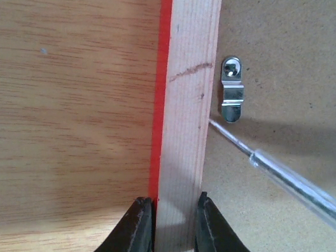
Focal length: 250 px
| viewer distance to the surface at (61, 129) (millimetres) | 92 |
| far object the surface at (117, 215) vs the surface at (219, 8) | surface at (117, 215) |
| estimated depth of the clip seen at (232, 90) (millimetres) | 90 |
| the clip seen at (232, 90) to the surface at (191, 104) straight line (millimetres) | 20 |
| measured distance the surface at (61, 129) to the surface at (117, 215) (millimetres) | 43 |
